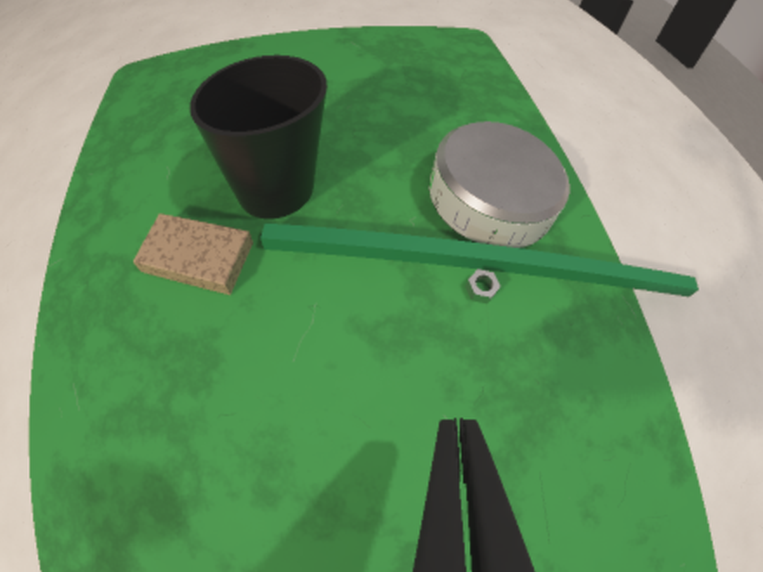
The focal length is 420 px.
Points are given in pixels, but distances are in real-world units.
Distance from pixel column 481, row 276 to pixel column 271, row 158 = 13 centimetres
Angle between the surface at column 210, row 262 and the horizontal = 0 degrees
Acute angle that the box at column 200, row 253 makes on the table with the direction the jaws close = 10 degrees
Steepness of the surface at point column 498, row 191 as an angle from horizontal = 0 degrees
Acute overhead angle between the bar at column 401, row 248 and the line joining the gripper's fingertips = 1 degree
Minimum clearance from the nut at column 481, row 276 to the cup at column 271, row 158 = 11 centimetres
